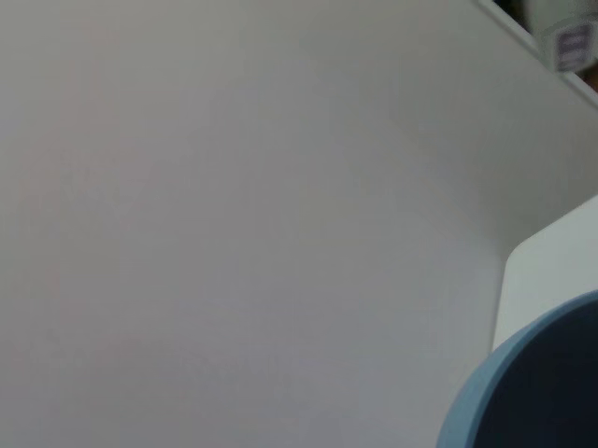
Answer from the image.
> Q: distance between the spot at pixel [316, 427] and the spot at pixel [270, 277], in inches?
5.4 in
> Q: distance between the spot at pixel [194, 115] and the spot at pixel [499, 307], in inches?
16.8 in
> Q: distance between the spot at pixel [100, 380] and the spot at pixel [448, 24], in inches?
27.1 in
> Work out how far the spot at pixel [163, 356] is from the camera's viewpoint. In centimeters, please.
44.6 cm
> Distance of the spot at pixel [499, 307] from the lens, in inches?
27.3 in
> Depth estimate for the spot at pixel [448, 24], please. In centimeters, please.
83.5 cm
